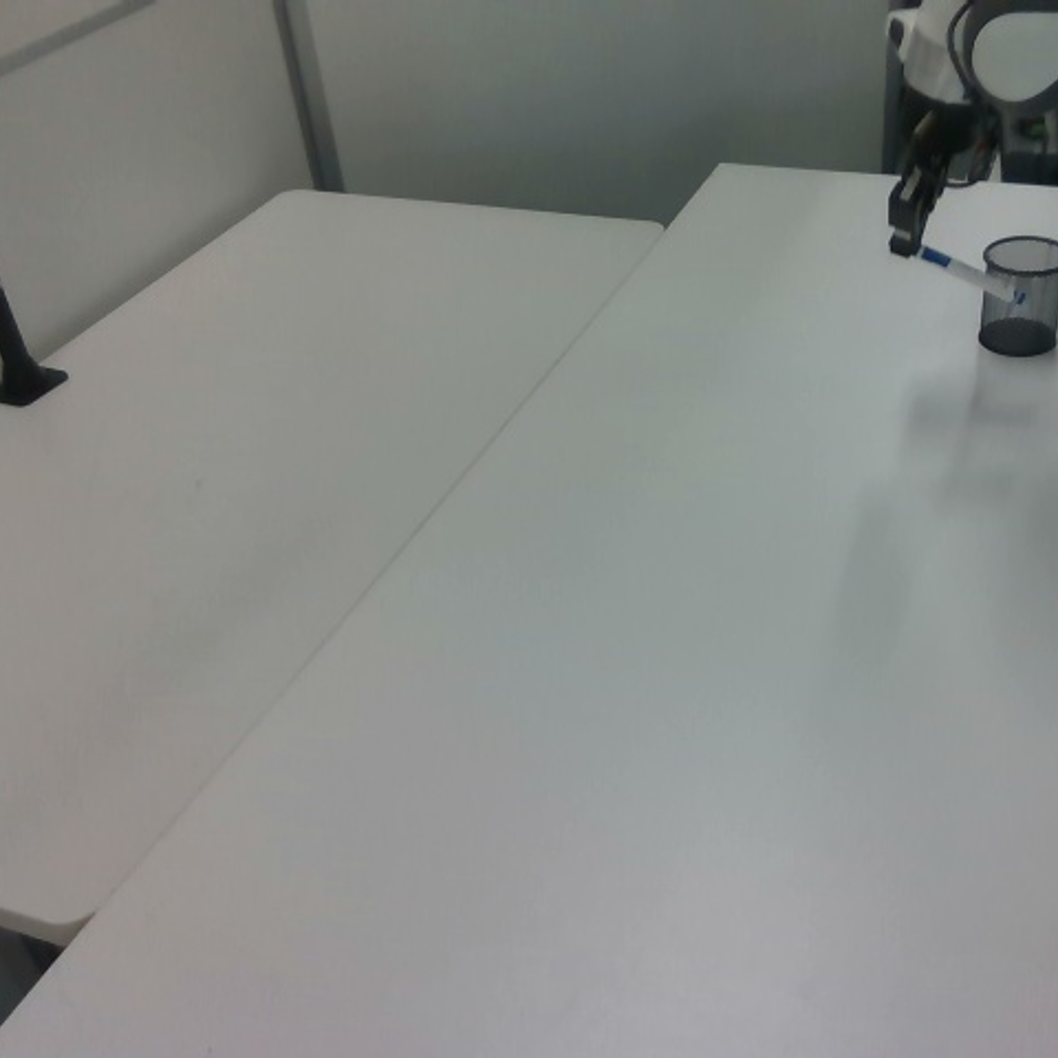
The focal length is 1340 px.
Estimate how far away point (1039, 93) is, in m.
1.02
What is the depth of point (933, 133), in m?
1.20
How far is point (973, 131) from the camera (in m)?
1.21
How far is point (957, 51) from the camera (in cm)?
113.6
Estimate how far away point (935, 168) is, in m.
1.25
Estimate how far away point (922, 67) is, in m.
1.16
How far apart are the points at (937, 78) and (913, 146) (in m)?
0.07
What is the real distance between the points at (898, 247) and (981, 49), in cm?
30.4
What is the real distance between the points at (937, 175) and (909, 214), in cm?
4.6
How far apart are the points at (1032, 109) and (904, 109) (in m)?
0.19
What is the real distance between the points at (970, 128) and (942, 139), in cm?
2.7
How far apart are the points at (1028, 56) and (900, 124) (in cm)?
22.6
